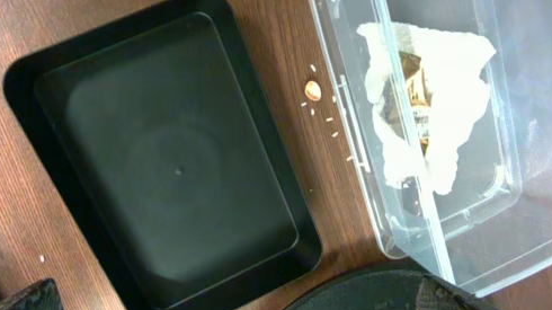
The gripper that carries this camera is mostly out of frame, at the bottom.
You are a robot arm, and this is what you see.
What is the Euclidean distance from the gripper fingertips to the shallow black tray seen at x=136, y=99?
27.0 centimeters.
